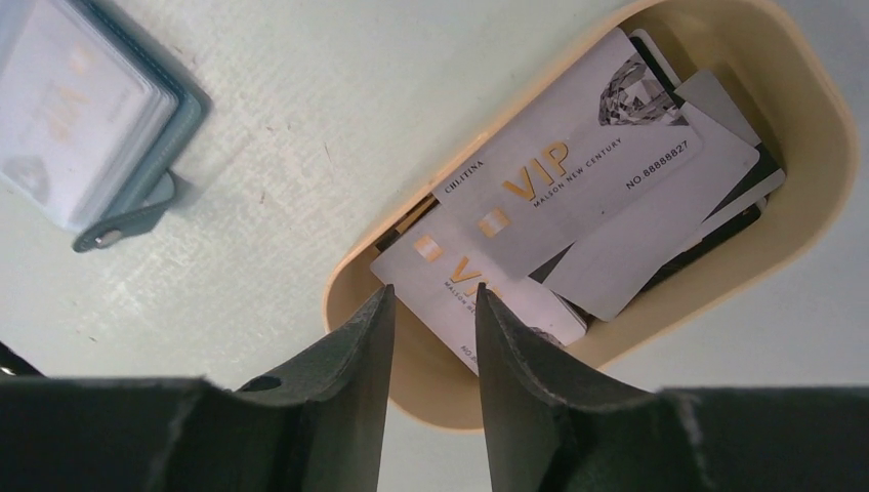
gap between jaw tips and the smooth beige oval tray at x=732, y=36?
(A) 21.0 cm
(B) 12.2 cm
(B)
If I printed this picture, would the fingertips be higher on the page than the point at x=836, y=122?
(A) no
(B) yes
(A)
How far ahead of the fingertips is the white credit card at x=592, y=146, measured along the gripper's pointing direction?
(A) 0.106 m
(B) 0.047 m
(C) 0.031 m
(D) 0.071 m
(B)
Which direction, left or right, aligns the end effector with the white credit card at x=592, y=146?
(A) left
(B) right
(B)
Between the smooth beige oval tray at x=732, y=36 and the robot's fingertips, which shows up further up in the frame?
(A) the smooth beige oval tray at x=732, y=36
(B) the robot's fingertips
(A)
